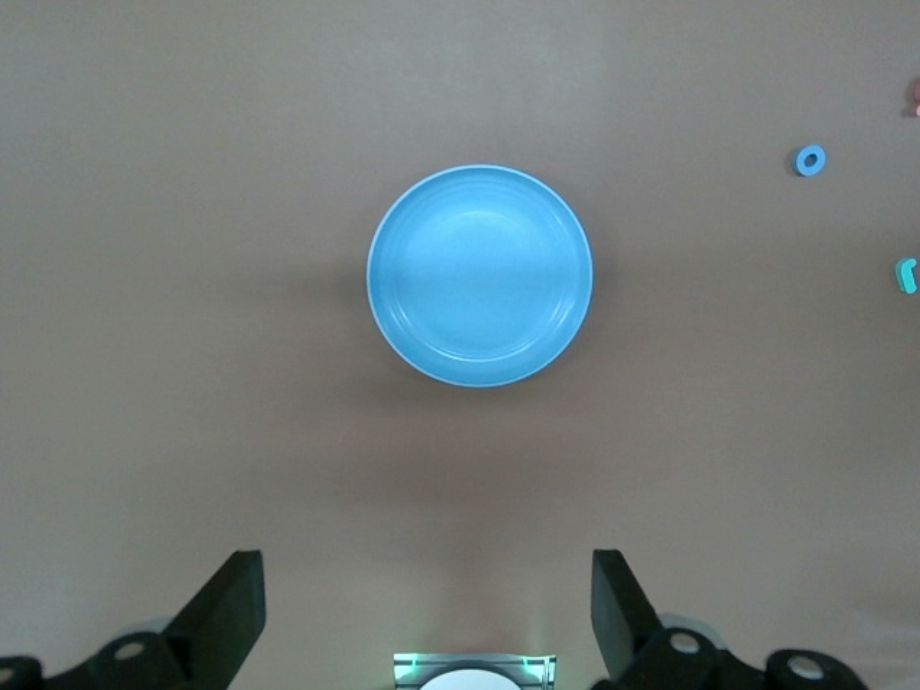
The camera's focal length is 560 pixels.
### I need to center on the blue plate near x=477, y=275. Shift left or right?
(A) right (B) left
(A) right

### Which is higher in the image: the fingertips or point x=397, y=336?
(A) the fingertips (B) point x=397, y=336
(B) point x=397, y=336

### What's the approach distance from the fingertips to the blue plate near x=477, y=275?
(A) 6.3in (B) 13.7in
(B) 13.7in

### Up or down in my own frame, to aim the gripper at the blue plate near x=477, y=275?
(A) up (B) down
(A) up

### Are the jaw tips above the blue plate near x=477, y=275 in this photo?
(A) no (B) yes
(A) no

